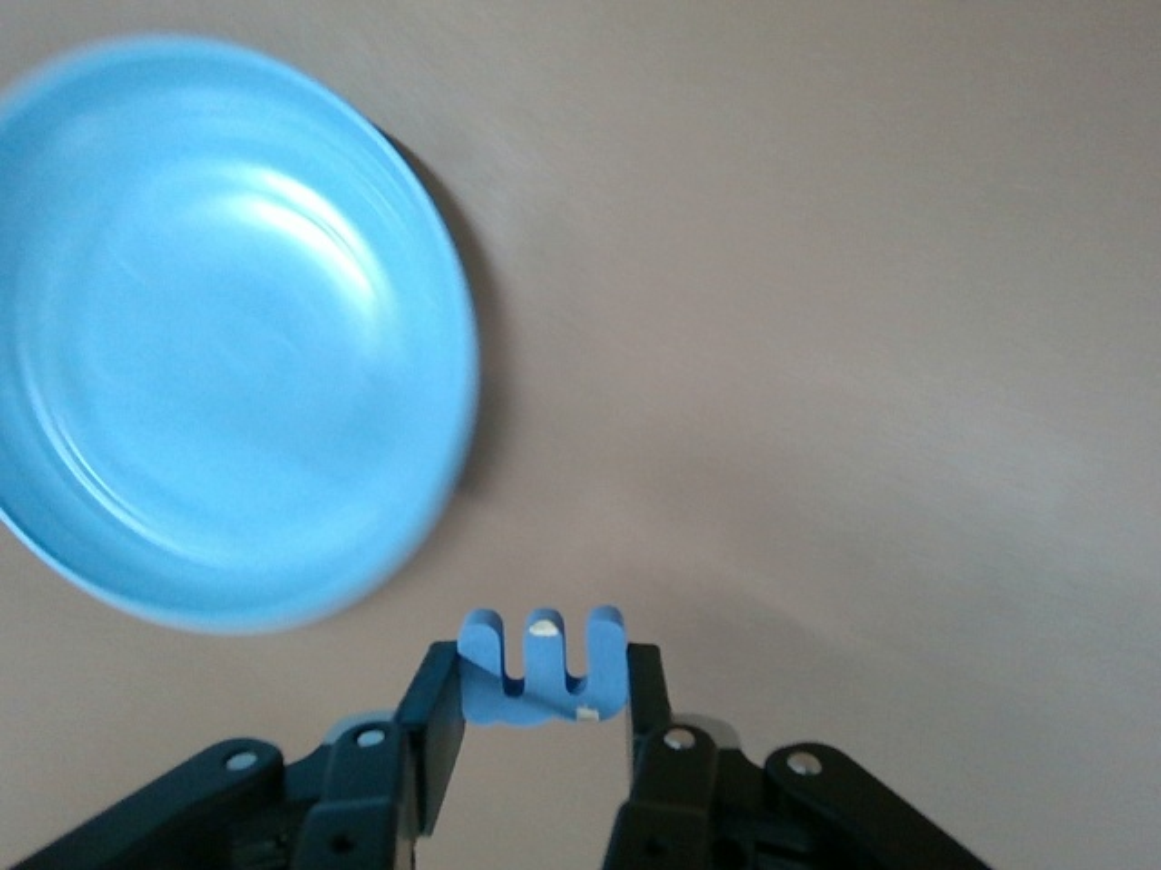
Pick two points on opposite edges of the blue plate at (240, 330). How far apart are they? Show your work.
True size ≈ 19.8 cm
Edges: (238, 49), (238, 629)
Size in the image = 629 − 49 = 580 px
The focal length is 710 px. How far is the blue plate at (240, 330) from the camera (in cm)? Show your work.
Depth = focal length × true size ÷ size in the image = 710 × 19.8 ÷ 580 = 24.2 cm
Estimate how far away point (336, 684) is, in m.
0.28
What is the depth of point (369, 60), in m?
0.24
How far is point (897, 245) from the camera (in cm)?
23.6
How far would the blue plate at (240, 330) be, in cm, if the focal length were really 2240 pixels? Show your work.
Depth = focal length × true size ÷ size in the image = 2240 × 19.8 ÷ 580 = 76.5 cm
